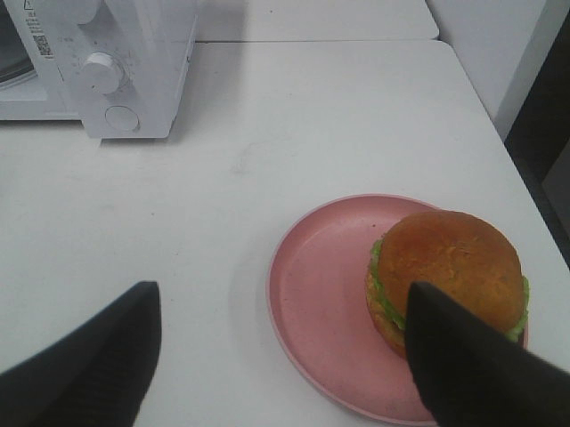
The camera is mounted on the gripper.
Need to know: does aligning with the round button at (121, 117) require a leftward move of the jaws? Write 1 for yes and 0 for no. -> 1
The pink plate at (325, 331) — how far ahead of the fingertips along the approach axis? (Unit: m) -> 0.201
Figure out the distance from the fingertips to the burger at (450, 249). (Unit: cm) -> 21.4
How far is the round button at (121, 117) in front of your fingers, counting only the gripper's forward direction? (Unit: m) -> 0.398
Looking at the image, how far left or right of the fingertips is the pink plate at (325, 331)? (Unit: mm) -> right: 37
